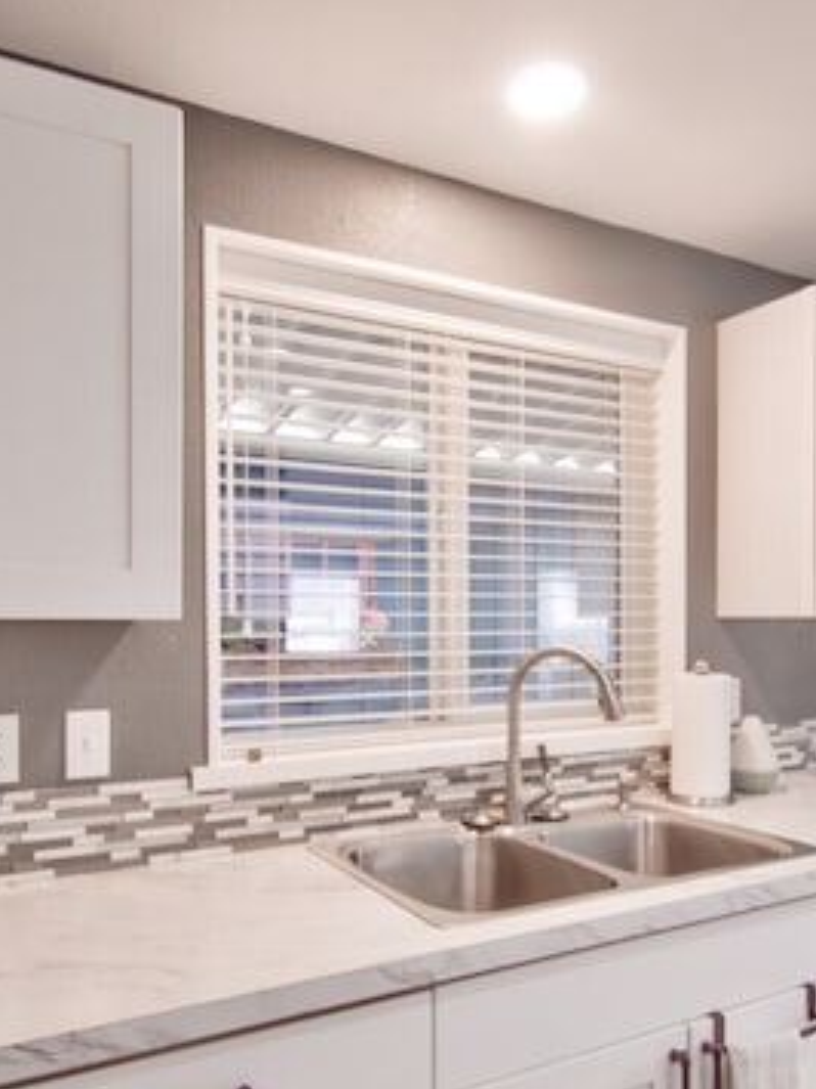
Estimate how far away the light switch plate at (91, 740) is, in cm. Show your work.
Edges: (89, 708), (89, 781)
Physical size: about 13.2 cm
Apparent size = 781 - 708 = 73 px
Focal length: about 900 px
Depth = focal length * physical size / apparent size = 900 * 13.2 / 73 = 162.7 cm
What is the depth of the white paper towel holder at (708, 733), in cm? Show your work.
Edges: (702, 660), (697, 806)
Physical size: about 35.4 cm
Apparent size = sqrt((702 - 697)^2 + (806 - 660)^2) = 146 px
Depth = focal length * physical size / apparent size = 900 * 35.4 / 146 = 218.2 cm
